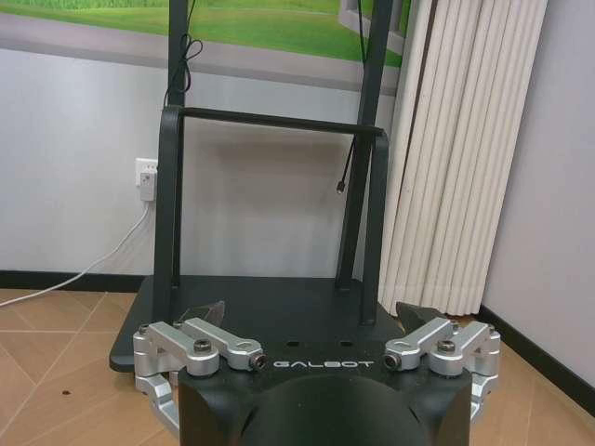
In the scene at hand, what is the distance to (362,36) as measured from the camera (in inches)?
39.91

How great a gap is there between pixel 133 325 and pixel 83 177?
50.2cm

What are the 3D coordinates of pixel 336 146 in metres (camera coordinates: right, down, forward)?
(0.132, -0.249, 1.136)

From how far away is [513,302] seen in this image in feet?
3.61

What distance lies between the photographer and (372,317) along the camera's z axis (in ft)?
3.15

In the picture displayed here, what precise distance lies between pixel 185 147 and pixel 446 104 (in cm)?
75.6

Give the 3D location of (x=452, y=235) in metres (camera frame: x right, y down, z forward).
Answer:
(0.490, 0.029, 1.120)

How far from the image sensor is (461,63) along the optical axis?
986 millimetres

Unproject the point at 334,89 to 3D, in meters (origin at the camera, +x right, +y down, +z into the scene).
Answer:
(0.122, -0.410, 1.091)

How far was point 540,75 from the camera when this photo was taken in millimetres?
1024

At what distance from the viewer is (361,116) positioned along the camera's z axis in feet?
3.35

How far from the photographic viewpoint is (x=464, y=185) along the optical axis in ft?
3.54

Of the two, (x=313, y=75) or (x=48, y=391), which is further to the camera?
(x=313, y=75)

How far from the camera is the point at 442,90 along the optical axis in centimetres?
99.5

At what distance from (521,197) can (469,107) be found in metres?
0.32

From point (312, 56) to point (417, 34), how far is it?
291mm

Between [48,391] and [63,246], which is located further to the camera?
[63,246]

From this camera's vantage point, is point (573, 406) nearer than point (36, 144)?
Yes

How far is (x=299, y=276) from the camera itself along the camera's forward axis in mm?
1242

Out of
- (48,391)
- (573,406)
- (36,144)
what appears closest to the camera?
(48,391)

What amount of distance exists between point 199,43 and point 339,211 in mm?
649

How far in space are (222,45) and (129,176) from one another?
0.46 meters

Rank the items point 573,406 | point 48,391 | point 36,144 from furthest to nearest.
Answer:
point 36,144
point 573,406
point 48,391
